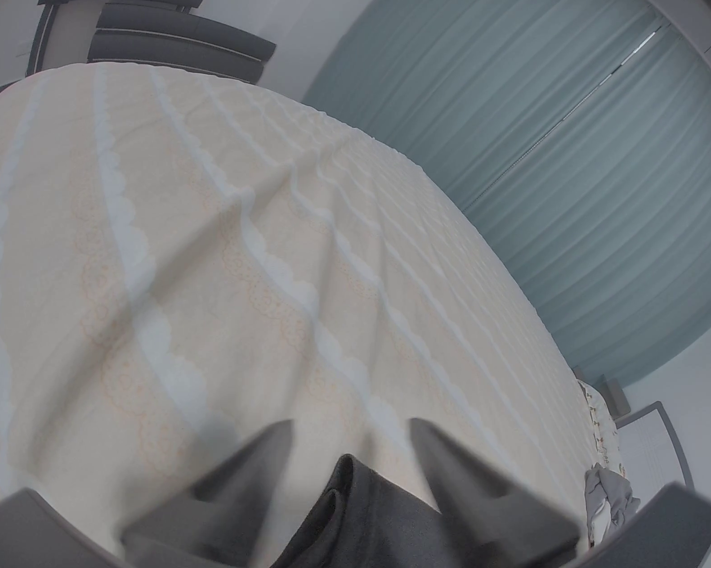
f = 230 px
In this image, which is closer: pixel <482, 188> or pixel <319, 388>?
1) pixel <319, 388> 2) pixel <482, 188>
-> 1
Checking: how far is pixel <409, 346> from my camera right now?
1) 176 millimetres 2) 270 millimetres
-> 1
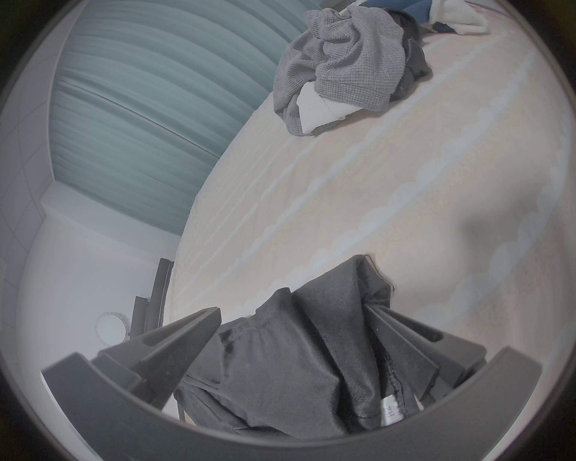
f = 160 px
In this image, which is closer: pixel <155, 318> or pixel <232, 130>?
1) pixel <155, 318> 2) pixel <232, 130>
-> 2
Checking: how far is pixel <274, 137> from my camera right now?
1) 165 millimetres 2) 235 millimetres 3) 333 millimetres
-> 3
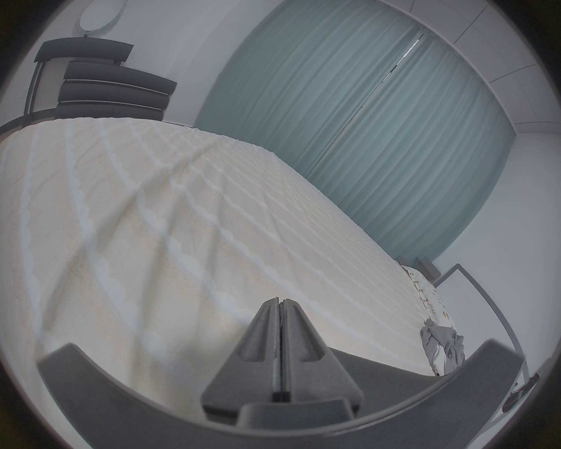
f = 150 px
In this image, which is closer: pixel <142, 269> or pixel <403, 244>?
1) pixel <142, 269> 2) pixel <403, 244>
-> 1
Checking: how far is pixel <221, 305> from my camera right now?
1) 95 millimetres 2) 134 millimetres
-> 2
